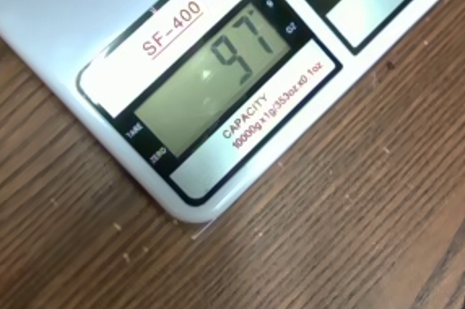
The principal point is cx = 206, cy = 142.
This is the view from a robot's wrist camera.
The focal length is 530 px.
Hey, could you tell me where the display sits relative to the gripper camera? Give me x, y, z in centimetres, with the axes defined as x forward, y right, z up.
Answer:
(16.8, 1.1, 2.9)
